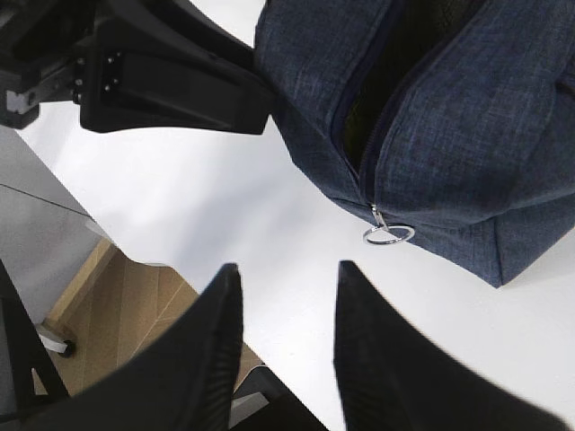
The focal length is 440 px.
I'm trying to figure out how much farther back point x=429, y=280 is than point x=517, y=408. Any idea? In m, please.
0.252 m
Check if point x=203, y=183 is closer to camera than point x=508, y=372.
No
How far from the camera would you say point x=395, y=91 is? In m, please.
0.172 m
